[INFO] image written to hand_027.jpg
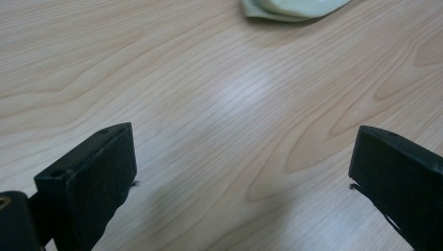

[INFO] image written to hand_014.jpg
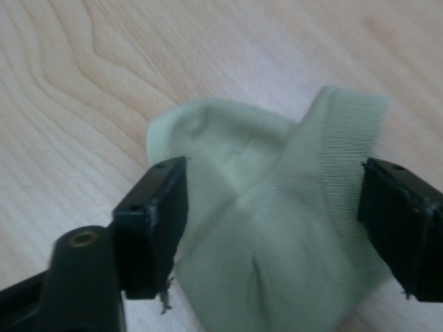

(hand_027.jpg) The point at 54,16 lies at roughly 16.6 centimetres from the camera.
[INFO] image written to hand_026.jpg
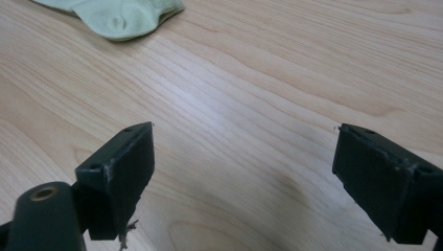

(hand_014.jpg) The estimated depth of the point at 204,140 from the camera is 10.8 centimetres.
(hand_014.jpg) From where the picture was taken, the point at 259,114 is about 10.6 centimetres away.
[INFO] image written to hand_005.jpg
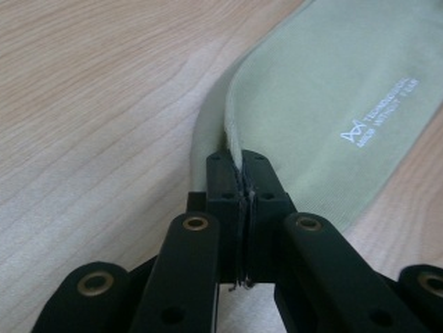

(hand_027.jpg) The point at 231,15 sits 18.5 centimetres from the camera.
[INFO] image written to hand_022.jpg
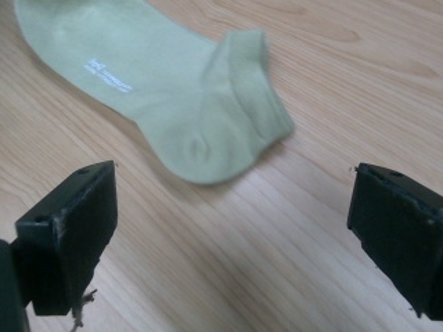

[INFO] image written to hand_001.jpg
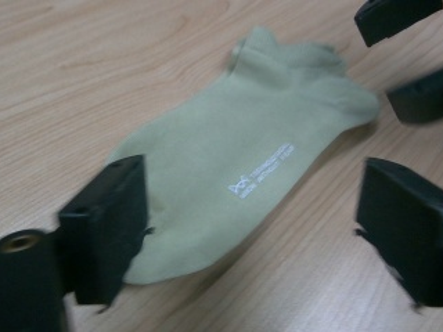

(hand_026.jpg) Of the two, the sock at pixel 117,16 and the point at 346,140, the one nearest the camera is the point at 346,140.
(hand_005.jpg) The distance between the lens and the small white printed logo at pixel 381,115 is 13.2 centimetres.
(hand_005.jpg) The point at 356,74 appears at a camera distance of 14.1 centimetres.
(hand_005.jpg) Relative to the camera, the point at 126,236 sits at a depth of 10.6 centimetres.
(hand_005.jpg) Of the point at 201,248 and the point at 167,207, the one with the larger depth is the point at 167,207.
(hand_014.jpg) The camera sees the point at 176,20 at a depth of 14.6 centimetres.
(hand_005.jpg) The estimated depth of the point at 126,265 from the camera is 10.3 centimetres.
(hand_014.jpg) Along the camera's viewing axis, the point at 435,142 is 11.9 centimetres out.
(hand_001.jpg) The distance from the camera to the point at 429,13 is 15.5 centimetres.
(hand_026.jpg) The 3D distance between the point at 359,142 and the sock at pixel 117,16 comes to 18.8 centimetres.
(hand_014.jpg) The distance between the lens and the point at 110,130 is 13.3 centimetres.
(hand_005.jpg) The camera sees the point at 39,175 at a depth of 10.8 centimetres.
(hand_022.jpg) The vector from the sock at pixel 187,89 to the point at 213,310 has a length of 11.7 centimetres.
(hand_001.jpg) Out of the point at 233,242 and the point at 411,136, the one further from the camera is the point at 411,136.
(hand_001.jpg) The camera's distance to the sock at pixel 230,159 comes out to 16.4 centimetres.
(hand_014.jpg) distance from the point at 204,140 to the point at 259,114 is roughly 2.2 centimetres
